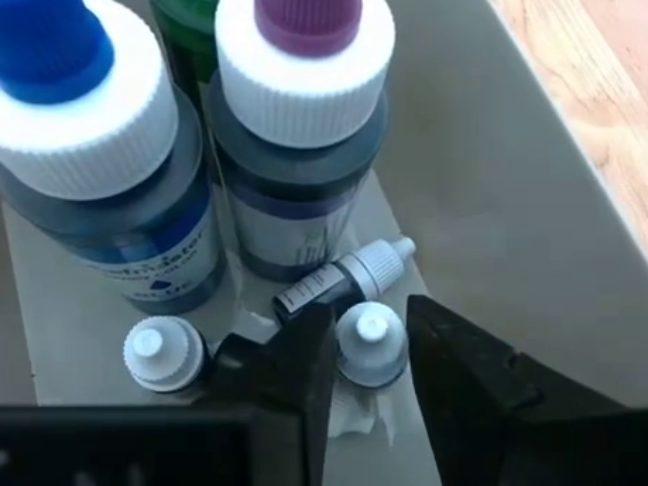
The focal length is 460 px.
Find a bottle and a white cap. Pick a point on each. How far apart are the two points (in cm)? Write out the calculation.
Bottle: pixel (72, 106), depth ≈ 5.8 cm
White cap: pixel (163, 344), depth ≈ 10.3 cm
Gap across the image ≈ 4.1 cm
Depth gap = 10.3 − 5.8 = 4.5 cm
Total distance = √(gap across the image² + depth gap²) = √(4.1² + 4.5²) = 6.1 cm
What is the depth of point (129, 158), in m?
0.064
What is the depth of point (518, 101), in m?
0.095
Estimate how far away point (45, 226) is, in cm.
7.2
